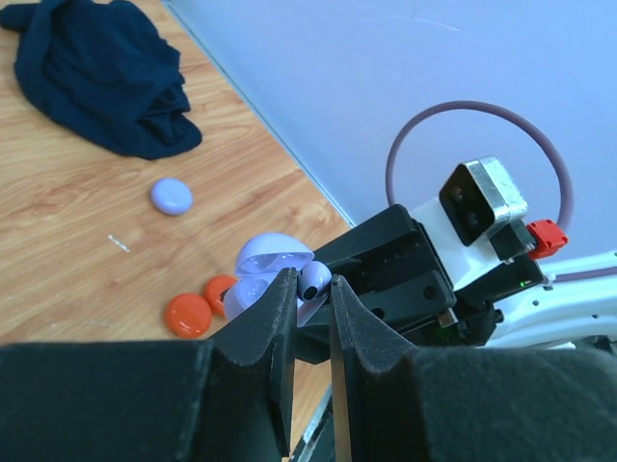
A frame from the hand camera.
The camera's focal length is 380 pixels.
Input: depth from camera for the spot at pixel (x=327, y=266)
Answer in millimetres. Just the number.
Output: 226
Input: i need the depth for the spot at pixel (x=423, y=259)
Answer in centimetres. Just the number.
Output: 23.0
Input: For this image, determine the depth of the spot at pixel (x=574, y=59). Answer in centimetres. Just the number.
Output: 54.3
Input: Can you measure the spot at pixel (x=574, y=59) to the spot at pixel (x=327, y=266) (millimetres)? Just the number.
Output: 560
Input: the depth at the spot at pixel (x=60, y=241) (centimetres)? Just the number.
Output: 36.1
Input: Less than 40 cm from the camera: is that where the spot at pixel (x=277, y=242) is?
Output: Yep
